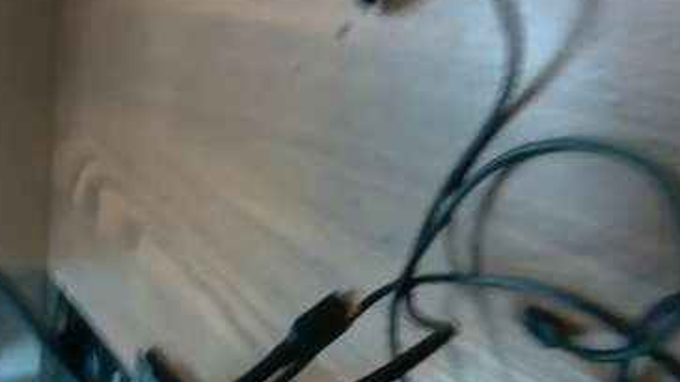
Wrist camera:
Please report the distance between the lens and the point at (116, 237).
72.7 centimeters.
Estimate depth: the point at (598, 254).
27.5 centimeters.
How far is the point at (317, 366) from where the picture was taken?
43.4 centimeters.
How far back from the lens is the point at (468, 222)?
33.1 centimeters.
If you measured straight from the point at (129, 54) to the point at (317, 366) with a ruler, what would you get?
43.1 centimeters.
